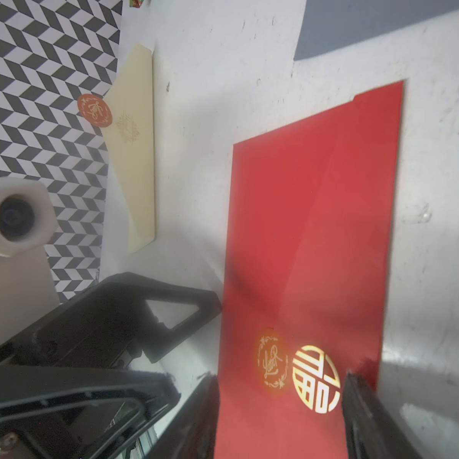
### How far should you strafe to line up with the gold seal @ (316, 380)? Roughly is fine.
2 centimetres right

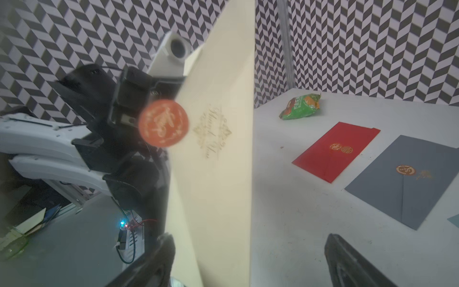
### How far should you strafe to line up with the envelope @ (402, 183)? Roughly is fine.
29 centimetres right

